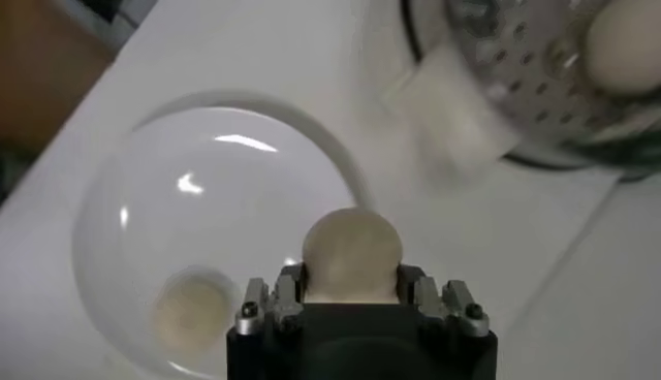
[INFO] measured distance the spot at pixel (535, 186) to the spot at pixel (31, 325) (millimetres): 636
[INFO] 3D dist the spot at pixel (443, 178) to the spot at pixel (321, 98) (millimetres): 183
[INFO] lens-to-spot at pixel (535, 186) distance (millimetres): 448
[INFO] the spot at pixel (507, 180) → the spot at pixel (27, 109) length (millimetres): 1249
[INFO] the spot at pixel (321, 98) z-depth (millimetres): 400
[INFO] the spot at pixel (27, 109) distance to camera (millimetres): 967
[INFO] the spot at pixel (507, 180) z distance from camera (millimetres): 443
